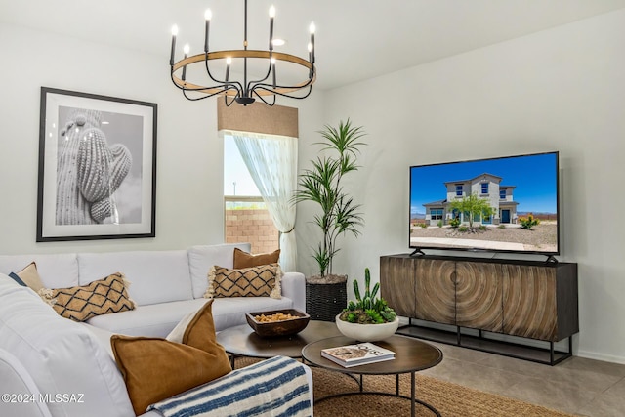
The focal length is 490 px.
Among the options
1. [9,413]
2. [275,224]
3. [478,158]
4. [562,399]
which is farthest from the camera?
[275,224]

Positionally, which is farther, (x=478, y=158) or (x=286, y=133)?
(x=286, y=133)

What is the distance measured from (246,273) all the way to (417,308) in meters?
1.55

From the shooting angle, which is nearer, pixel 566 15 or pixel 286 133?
pixel 566 15

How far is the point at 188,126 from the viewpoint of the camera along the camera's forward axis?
4762mm

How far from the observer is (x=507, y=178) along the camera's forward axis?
4.08 m

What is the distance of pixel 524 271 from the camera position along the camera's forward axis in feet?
12.1

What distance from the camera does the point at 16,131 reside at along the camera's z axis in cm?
381

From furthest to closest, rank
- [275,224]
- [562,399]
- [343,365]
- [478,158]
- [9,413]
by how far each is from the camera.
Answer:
[275,224] > [478,158] > [562,399] > [343,365] > [9,413]

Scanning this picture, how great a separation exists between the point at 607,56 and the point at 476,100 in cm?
109

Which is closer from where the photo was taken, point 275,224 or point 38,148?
point 38,148

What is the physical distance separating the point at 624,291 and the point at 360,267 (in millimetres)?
2544

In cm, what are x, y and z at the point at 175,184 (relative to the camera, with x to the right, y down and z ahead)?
(-131, -23, 466)

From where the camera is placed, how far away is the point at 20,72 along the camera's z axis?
382 centimetres

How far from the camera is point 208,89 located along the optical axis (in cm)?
276

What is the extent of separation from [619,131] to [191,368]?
11.9ft

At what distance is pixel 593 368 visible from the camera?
3.53 meters

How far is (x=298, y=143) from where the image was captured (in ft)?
18.5

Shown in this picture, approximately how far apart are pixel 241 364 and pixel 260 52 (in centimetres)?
231

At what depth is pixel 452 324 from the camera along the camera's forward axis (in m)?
4.08

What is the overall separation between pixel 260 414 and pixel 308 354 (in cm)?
110

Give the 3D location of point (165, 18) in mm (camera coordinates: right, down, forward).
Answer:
(-1113, -1441, 3686)

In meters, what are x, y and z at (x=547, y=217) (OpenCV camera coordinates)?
(1.84, 0.07, 3.82)
